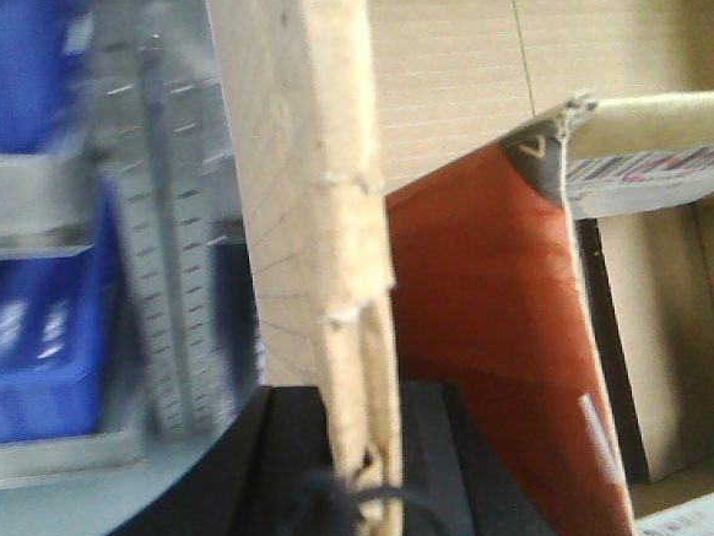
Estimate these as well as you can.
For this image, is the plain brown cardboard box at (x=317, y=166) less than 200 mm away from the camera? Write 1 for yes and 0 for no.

1

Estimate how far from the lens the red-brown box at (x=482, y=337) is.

165 mm

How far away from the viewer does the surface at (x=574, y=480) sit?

145 mm

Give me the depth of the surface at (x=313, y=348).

93 mm

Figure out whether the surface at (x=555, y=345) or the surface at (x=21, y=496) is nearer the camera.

the surface at (x=555, y=345)

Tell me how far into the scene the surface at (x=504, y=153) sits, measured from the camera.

151 mm

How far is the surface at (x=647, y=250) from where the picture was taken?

321 mm

